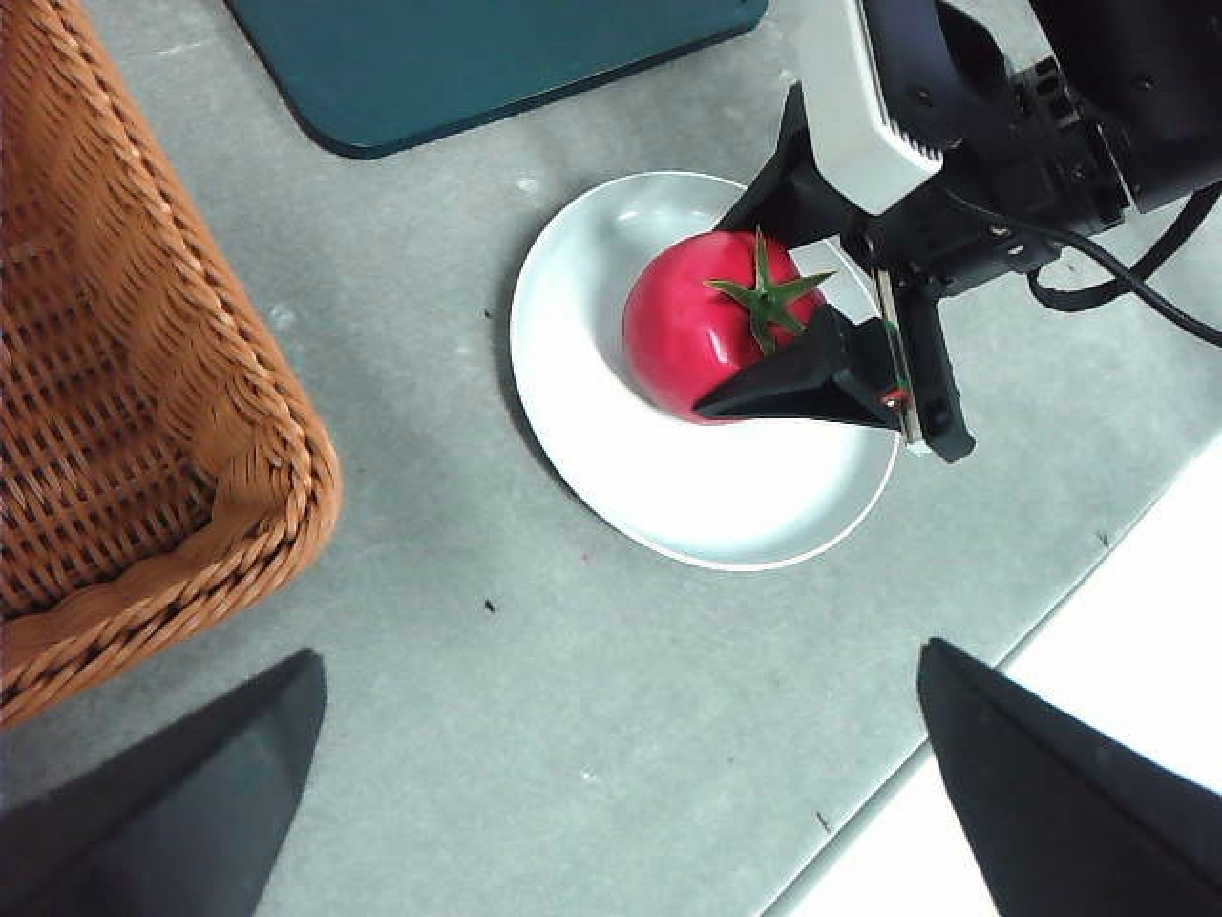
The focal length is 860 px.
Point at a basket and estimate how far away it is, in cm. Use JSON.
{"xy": [172, 469], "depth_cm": 29.8}
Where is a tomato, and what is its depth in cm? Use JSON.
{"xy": [718, 300], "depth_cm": 32.6}
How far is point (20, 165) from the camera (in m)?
0.305
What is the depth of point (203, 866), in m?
0.094
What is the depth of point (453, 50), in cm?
39.4
